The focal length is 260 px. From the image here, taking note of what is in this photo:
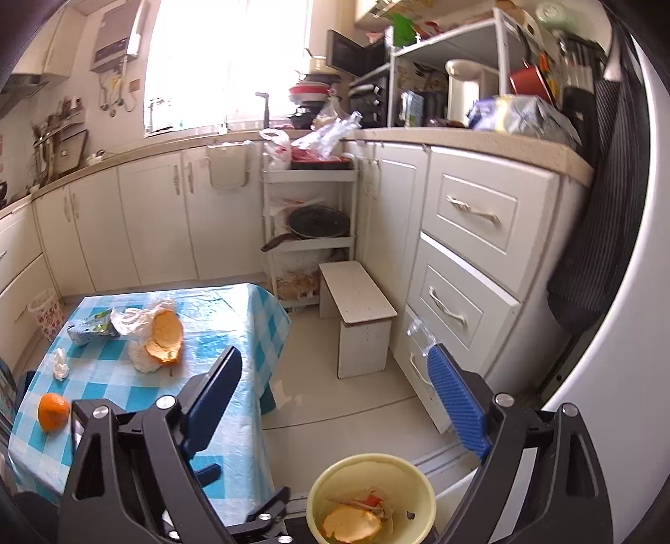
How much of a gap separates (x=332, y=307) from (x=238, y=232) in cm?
56.6

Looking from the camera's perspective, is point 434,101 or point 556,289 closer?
point 556,289

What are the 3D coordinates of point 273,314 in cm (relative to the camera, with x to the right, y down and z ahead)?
(-16.8, 9.3, 68.2)

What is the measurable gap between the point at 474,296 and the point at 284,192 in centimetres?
92.3

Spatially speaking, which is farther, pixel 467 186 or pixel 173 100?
pixel 173 100

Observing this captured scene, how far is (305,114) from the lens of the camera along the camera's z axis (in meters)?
1.26

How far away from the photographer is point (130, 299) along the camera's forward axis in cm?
46.6

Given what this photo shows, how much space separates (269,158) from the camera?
0.89 m

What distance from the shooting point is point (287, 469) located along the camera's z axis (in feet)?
1.80

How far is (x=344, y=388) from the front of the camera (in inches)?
32.10

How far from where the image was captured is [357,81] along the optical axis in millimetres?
1151

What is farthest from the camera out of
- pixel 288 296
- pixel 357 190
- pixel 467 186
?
pixel 288 296

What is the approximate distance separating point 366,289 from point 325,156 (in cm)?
53.2

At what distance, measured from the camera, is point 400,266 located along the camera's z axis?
75.1 cm

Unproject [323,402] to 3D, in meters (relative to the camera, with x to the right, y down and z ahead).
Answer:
(-0.038, 0.392, 0.762)

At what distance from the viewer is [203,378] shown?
0.09 meters

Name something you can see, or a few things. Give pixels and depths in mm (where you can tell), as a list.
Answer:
- checked bench (235, 318): 450 mm
- orange peel (351, 525)
- yellow bin (371, 500): 402 mm
- whole orange (53, 412)
- crumpled white bag (140, 324): 342 mm
- squashed carton (90, 329)

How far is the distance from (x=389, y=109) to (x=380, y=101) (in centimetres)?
9.4
